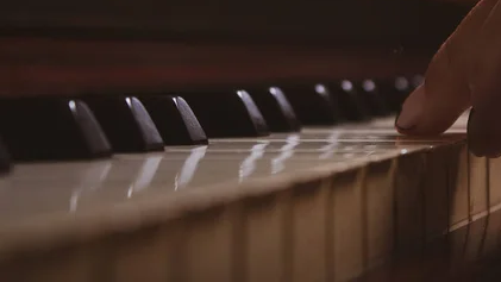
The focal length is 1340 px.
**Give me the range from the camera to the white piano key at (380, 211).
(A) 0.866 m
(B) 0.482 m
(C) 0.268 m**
(C) 0.268 m

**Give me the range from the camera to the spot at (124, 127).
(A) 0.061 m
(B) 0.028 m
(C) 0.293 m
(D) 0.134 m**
(C) 0.293 m

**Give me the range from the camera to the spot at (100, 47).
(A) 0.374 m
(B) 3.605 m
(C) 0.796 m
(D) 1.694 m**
(A) 0.374 m

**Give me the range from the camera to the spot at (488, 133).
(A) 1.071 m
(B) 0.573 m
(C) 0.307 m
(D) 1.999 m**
(C) 0.307 m

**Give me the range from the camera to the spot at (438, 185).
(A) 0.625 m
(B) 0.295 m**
(B) 0.295 m

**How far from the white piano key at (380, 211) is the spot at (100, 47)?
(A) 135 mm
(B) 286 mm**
(A) 135 mm

